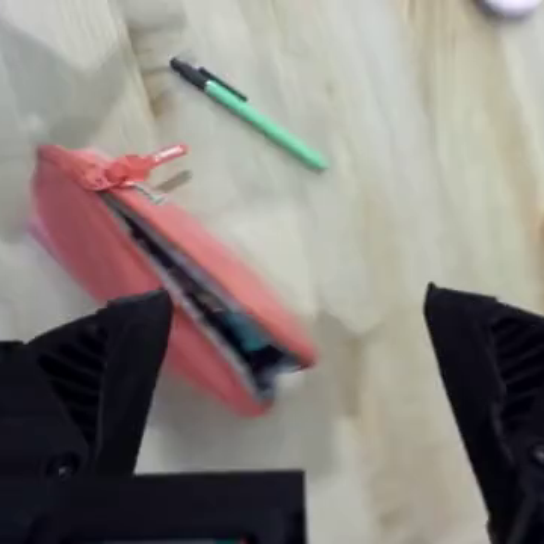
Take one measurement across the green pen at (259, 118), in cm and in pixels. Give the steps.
Actual size ≈ 14.6 cm
Opposite edges: (173, 58), (327, 166)
Size in the image = √((327 - 173)² + (166 - 58)²) = 188 px
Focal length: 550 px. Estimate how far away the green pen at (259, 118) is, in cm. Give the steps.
Depth = focal length × actual size / size in the image = 550 × 14.6 / 188 = 42.7 cm
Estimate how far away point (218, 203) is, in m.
0.436
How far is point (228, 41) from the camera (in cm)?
44.4
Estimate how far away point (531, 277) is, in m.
0.501
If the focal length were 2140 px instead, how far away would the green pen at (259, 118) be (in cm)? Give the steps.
Depth = focal length × actual size / size in the image = 2140 × 14.6 / 188 = 166.2 cm
